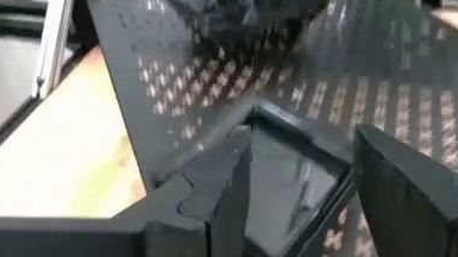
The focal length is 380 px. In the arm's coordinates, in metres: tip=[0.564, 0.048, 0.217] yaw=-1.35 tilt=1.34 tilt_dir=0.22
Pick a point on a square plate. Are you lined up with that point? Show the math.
Square plate: at (289, 196)
Where the gripper would land if lowered vertically: (294, 253)
Gap right in the image ~ 0.000 m
Gap up in the image ~ 0.026 m
Image right, in the arm's axes = (cos(yaw), sin(yaw)) = (cos(-1.35), sin(-1.35)) = (0.219, -0.976)
Image up, in the arm's axes = (-sin(yaw), cos(yaw)) = (0.976, 0.219)
Move = gap right * image right + gap up * image up = 0.000 * (0.219, -0.976) + 0.026 * (0.976, 0.219) = (0.025, 0.006) m
New position = tip + move = (0.564, 0.048) + (0.025, 0.006) = (0.589, 0.054) m
Length of the move = sqrt(0.025**2 + 0.006**2) = 0.026 m
Lined up (within 0.02 m)? 0.026 >= 0.02, so no
